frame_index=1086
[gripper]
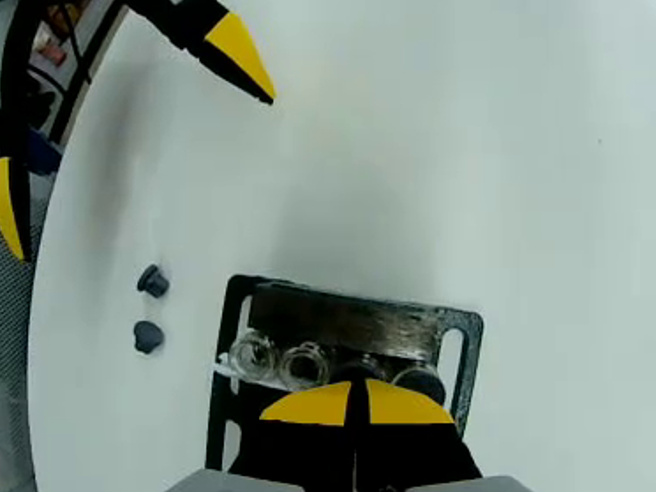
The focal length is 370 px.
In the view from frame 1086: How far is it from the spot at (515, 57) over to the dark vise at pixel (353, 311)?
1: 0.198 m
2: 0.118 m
1
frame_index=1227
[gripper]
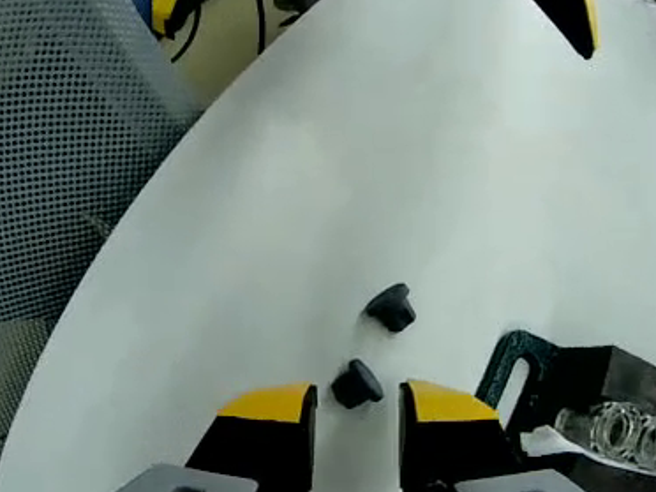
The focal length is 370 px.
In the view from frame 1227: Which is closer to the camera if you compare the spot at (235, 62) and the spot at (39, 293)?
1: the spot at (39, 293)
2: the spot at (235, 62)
1
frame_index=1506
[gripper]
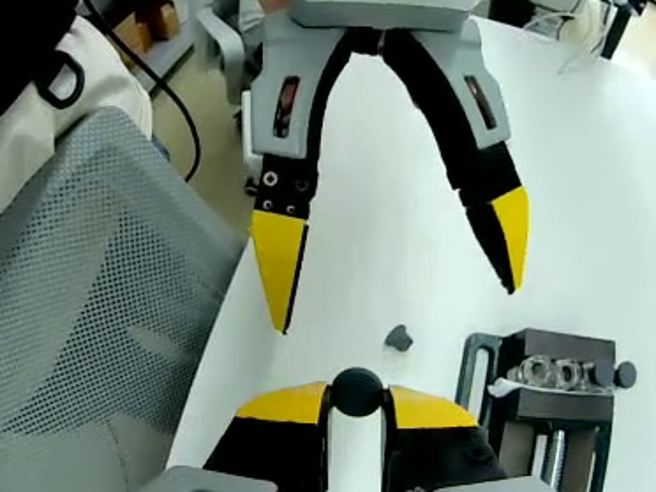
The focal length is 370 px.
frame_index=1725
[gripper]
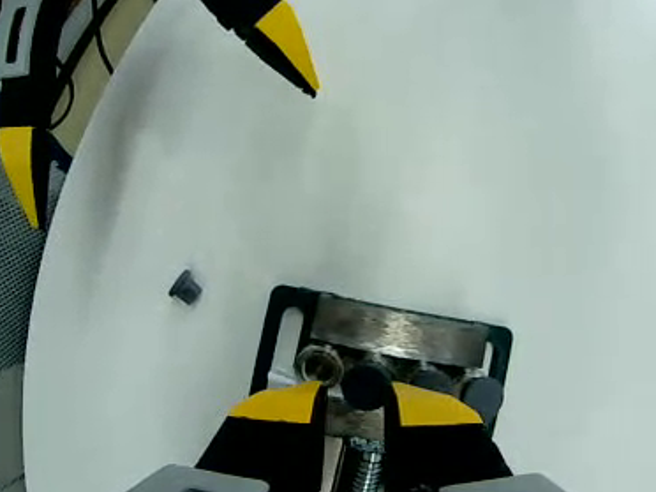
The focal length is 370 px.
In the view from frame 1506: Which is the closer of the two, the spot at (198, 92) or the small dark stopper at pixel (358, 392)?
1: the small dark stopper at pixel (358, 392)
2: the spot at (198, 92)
1
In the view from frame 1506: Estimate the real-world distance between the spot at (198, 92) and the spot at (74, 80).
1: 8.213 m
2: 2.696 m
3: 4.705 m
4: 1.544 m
4
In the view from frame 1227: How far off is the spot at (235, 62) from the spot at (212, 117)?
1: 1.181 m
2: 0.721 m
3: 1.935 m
1
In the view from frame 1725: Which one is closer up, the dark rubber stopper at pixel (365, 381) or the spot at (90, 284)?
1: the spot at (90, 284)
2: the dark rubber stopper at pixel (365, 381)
2
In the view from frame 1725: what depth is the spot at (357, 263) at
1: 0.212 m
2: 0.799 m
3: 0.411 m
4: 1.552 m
1
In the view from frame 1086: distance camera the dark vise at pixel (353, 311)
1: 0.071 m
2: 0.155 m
2
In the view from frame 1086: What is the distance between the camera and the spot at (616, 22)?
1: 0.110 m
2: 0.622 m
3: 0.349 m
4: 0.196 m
4
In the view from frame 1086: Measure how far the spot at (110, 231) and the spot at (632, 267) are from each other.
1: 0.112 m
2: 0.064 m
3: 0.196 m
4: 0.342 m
4
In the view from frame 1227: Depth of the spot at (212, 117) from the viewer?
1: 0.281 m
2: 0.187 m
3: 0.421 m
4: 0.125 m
2
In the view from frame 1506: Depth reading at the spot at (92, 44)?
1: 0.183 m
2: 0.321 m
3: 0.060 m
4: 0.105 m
1
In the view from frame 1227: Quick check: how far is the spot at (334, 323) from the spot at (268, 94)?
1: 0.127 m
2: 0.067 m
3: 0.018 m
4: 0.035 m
1
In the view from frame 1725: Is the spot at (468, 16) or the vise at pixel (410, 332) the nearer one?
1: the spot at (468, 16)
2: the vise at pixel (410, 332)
2
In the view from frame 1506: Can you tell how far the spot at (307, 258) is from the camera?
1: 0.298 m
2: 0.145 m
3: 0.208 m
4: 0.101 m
1
